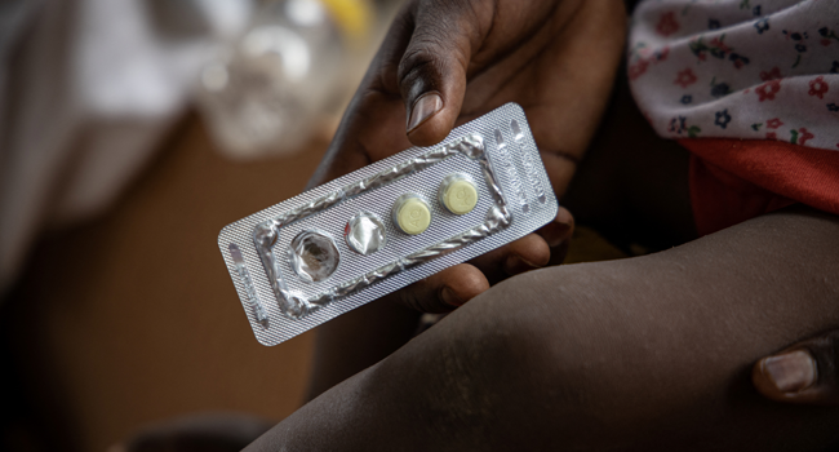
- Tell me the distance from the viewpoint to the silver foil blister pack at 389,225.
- 21.3 cm
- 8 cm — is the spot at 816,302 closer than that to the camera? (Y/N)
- N
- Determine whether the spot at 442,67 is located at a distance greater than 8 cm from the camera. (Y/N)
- Y
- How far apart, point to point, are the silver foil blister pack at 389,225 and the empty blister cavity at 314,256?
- 2.2 cm
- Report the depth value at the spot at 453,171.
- 21.6 cm
